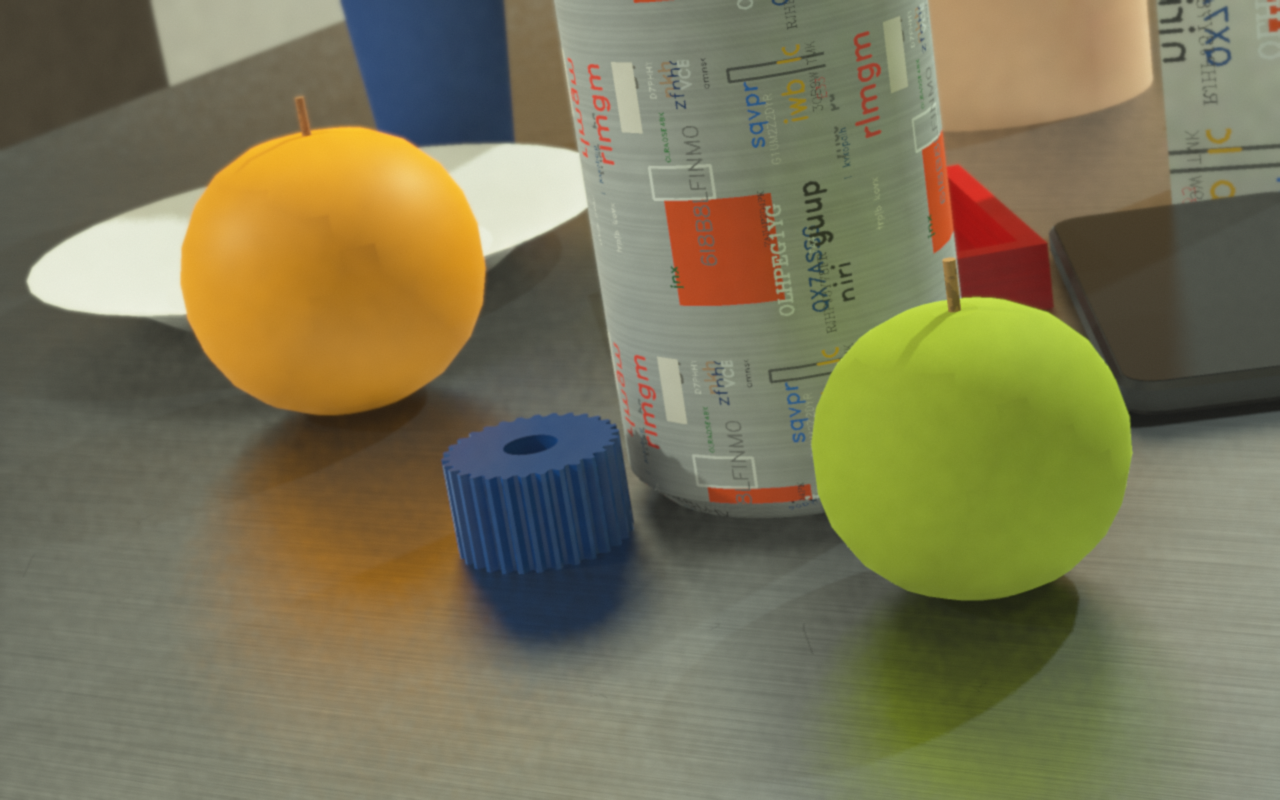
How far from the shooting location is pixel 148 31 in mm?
4146

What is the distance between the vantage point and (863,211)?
1.578 ft

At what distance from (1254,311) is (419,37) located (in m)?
0.377

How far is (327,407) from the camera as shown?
0.602 metres

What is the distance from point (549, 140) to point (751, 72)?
0.446 metres

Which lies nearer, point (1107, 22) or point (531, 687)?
point (531, 687)

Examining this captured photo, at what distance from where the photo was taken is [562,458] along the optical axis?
1.630 ft

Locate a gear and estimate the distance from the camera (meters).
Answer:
(538,492), 0.493 meters

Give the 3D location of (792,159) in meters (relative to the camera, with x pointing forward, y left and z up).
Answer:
(0.473, -0.031, 0.049)

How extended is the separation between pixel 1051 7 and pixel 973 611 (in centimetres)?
40.3

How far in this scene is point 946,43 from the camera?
31.85 inches

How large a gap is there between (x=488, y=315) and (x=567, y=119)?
267mm

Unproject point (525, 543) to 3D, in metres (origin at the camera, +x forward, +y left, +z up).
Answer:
(0.497, 0.025, -0.031)

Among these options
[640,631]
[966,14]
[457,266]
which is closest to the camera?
[640,631]

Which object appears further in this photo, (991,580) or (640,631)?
(640,631)

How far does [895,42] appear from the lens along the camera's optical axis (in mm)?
479

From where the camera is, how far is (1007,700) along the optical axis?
41.0 centimetres

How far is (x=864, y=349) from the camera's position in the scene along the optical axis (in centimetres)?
44.1
